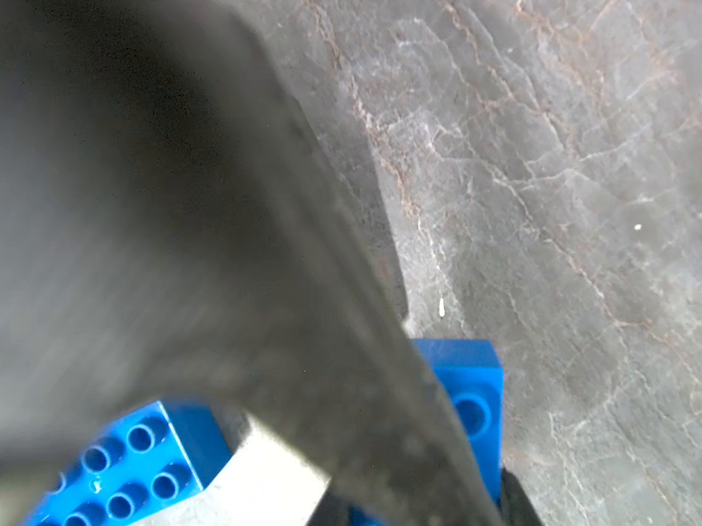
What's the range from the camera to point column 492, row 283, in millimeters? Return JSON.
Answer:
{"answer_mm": 134}
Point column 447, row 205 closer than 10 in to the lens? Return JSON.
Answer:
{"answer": true}
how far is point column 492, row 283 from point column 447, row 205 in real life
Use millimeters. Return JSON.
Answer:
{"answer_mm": 30}
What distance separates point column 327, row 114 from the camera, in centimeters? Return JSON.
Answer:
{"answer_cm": 14.1}
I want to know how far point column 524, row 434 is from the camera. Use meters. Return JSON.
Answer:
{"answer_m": 0.137}
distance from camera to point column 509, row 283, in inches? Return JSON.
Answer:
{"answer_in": 5.2}
